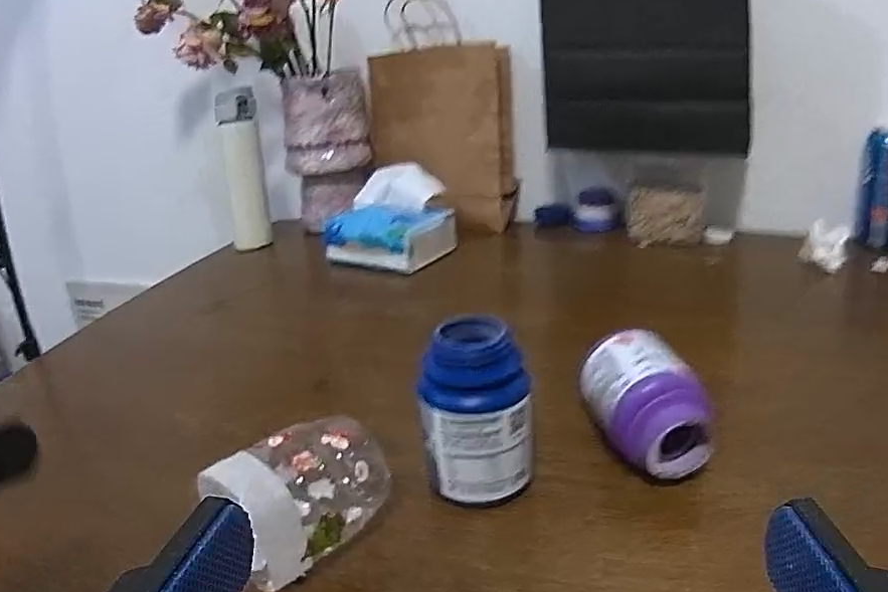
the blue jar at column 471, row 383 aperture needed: 5.8 centimeters
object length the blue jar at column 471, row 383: 10.7 centimeters
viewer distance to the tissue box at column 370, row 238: 70.8 centimeters
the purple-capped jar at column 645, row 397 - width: 6.3 centimeters
